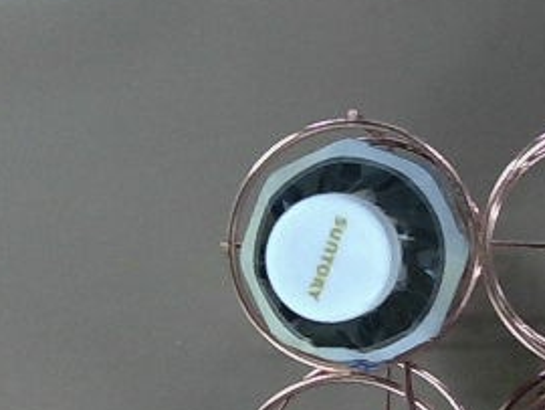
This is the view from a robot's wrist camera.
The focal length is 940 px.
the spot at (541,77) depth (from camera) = 46.6 centimetres
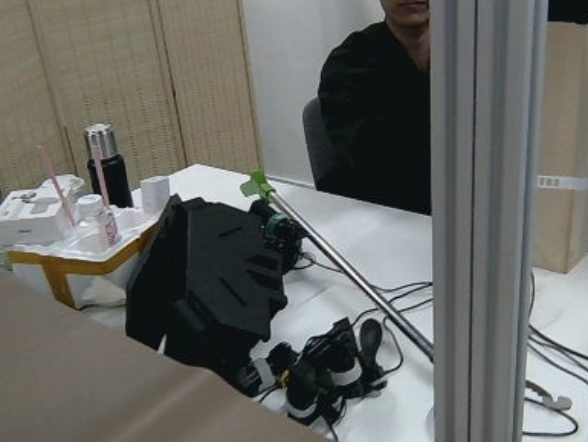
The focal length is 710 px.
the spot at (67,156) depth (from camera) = 219.1 centimetres
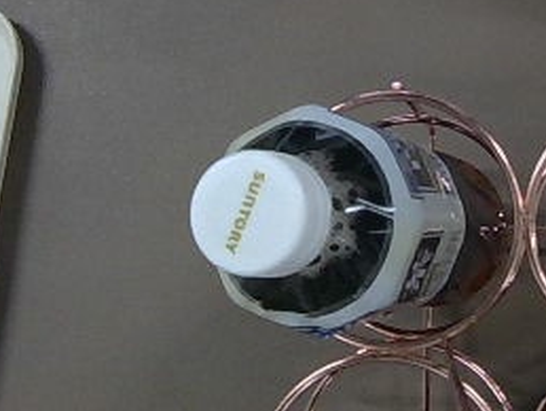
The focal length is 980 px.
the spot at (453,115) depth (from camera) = 44.3 centimetres
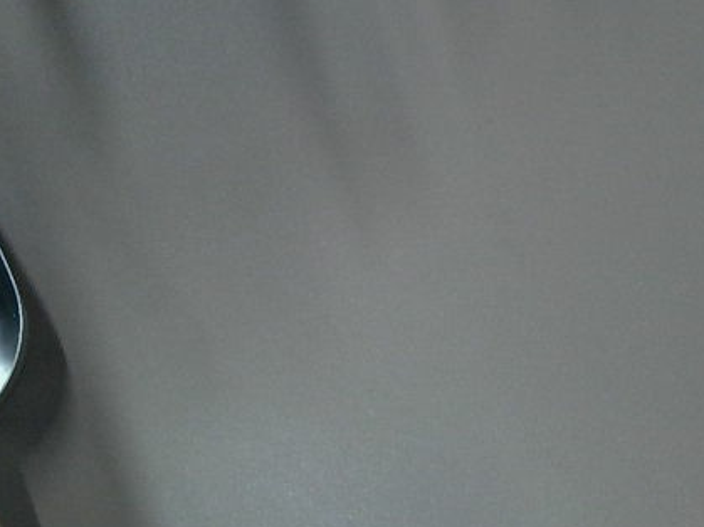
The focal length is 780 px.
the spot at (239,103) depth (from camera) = 35.9 centimetres
